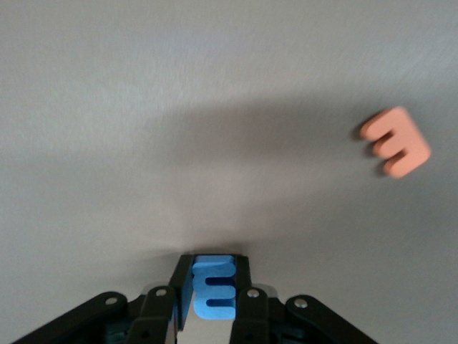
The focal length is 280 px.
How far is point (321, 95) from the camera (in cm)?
14.0
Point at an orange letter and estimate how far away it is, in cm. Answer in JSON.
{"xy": [396, 140], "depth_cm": 13.6}
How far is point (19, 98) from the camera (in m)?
0.147
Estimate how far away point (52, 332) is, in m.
0.092
